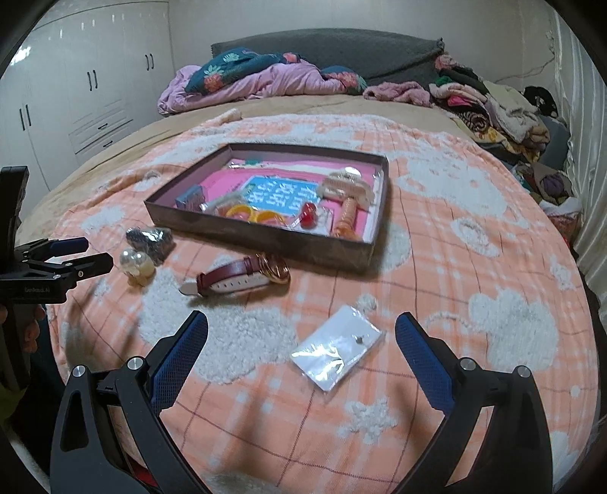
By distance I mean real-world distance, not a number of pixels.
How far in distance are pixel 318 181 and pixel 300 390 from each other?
0.953ft

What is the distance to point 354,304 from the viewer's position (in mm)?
194

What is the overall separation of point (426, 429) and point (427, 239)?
198 mm

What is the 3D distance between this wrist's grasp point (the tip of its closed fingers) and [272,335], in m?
0.07

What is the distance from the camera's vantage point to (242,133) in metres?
0.58

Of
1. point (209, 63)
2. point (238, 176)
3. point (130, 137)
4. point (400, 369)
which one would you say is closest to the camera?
point (400, 369)

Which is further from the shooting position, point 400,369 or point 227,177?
point 227,177

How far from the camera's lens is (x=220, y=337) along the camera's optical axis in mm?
181

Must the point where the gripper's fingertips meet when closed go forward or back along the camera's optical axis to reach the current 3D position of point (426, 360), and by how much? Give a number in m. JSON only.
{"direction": "back", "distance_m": 0.055}

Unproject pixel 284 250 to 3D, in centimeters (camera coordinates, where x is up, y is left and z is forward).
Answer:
(-0.1, 1.6, 22.8)

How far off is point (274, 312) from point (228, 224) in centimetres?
10.1

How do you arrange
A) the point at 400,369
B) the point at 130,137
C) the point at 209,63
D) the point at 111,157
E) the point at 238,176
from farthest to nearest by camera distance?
the point at 209,63
the point at 130,137
the point at 111,157
the point at 238,176
the point at 400,369

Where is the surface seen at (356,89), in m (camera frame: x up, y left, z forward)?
(1.034, -0.355, 1.216)

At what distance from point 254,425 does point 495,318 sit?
231 millimetres

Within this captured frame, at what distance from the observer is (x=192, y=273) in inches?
8.91

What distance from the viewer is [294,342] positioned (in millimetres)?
175

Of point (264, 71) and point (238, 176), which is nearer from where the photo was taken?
point (238, 176)

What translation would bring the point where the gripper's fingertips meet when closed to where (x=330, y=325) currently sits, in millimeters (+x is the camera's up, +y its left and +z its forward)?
(-23, -22, 47)

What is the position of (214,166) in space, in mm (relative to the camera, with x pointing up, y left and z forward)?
(156, 162, 397)

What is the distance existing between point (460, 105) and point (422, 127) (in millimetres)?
846

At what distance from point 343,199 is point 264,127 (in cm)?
47.0

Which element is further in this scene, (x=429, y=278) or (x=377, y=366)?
(x=429, y=278)

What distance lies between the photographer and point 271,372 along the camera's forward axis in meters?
0.16

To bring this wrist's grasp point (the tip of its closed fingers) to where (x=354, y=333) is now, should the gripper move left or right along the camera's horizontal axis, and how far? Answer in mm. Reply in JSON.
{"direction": "right", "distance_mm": 40}

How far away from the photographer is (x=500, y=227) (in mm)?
253

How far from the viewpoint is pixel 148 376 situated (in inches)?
2.29

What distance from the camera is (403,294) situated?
192 millimetres
